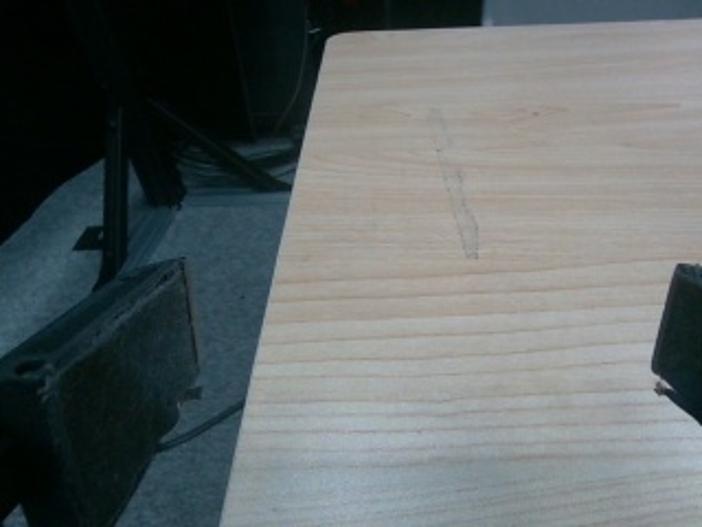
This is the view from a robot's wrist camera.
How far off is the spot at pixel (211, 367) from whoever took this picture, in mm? 959 millimeters
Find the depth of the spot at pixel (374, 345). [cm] 20 centimeters
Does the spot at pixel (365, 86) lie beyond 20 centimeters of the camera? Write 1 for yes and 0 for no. 1
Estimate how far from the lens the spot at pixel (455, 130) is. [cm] 30 centimeters
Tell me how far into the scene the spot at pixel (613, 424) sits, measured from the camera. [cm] 16 centimeters
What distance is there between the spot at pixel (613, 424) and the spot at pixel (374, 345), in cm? 9 centimeters
